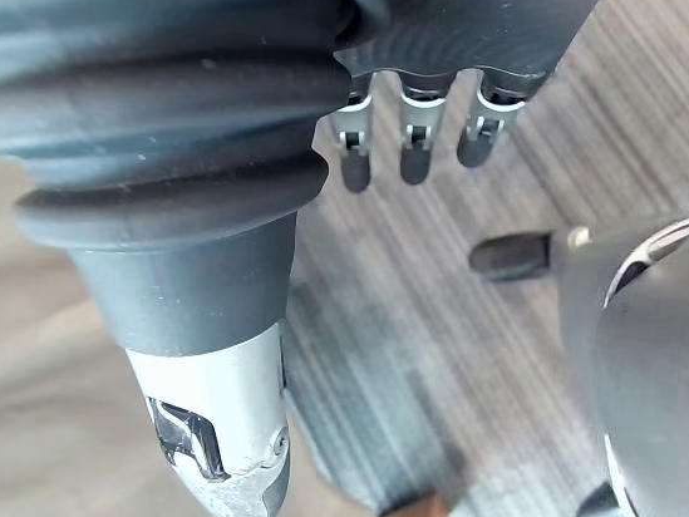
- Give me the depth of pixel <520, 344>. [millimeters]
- 537 mm
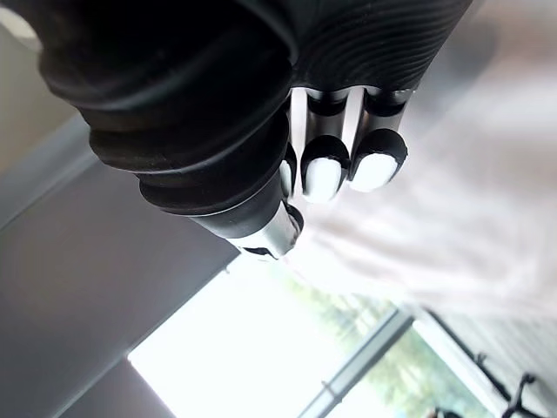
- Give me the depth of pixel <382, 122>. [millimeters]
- 108 mm
